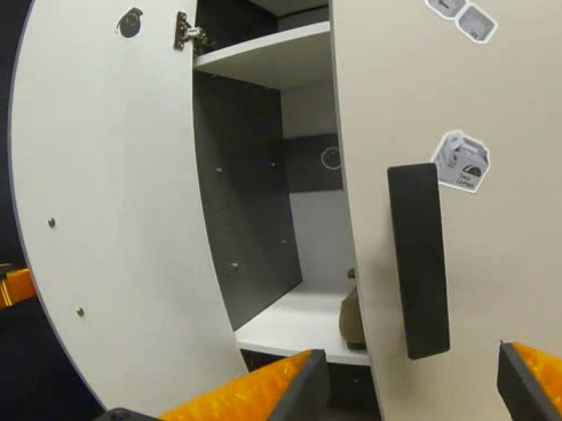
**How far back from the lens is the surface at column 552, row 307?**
Close to 27.3 centimeters.

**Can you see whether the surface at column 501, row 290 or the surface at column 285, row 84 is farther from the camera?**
The surface at column 285, row 84 is further.

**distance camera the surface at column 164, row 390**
Estimated at 37.9 centimeters.

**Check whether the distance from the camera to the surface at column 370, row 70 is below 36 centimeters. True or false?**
true

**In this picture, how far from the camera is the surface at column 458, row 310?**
30.2 centimeters from the camera.

